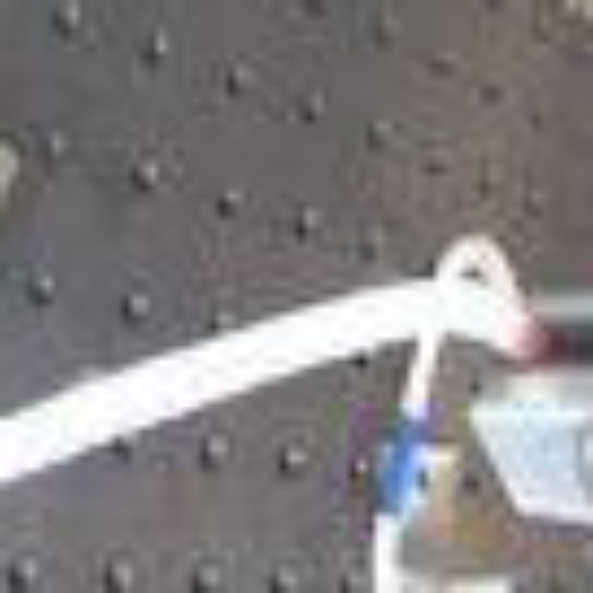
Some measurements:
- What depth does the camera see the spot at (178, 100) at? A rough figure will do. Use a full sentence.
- Looking through the camera, the spot at (178, 100) is about 0.24 m away.
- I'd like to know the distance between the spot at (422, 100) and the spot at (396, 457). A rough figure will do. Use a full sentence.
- The actual distance between the spot at (422, 100) and the spot at (396, 457) is close to 0.09 m.
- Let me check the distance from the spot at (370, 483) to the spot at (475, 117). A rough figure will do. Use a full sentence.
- The spot at (475, 117) lies at a distance from the spot at (370, 483) of about 0.10 m.
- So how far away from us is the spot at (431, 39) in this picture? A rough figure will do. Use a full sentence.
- From the viewpoint of this photo, the spot at (431, 39) is 0.29 m away.
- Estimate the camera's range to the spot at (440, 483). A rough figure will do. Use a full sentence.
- In this image, the depth of the spot at (440, 483) is roughly 0.29 m.
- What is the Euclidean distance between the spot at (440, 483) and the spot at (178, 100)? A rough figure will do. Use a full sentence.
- The Euclidean distance from the spot at (440, 483) to the spot at (178, 100) measures 0.12 m.
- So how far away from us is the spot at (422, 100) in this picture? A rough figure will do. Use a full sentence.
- The distance from the camera to the spot at (422, 100) comes out to 0.29 m.
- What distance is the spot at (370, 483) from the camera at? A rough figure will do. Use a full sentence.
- Seen from the camera, the spot at (370, 483) lies at a depth of 0.27 m.
